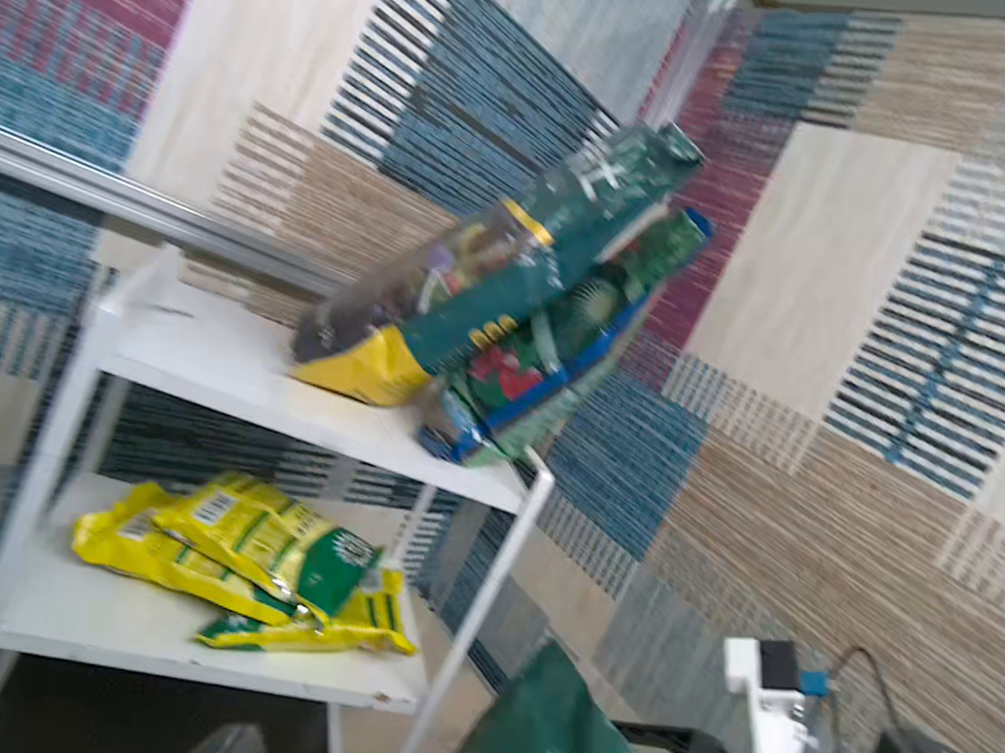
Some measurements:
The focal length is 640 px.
<question>More than 7 inches wide: is that true of the bag near (x=391, y=330)? Answer yes or no.</question>
<answer>No</answer>
<question>The bag near (x=391, y=330) is how far from the camera, in inches? Roughly is fine. Don't use digits.</question>
<answer>Seventeen inches</answer>
<question>Please tell me how long the bag near (x=391, y=330) is. (in inches) Roughly is fine. Don't use digits.</question>
<answer>Twelve inches</answer>
